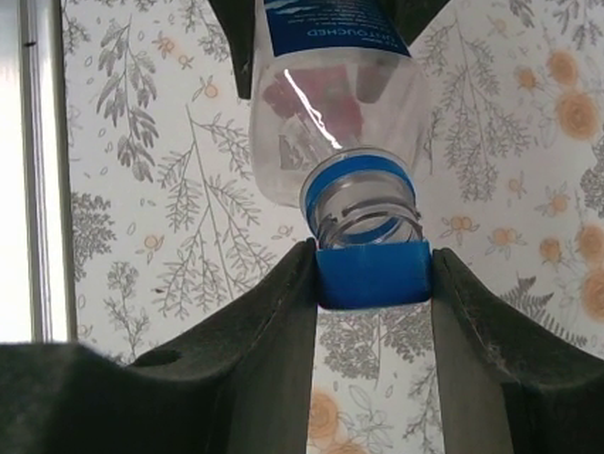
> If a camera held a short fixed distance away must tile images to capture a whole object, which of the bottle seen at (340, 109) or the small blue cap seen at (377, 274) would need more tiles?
The bottle
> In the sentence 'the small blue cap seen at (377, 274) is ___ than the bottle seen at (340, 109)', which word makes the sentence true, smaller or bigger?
Smaller
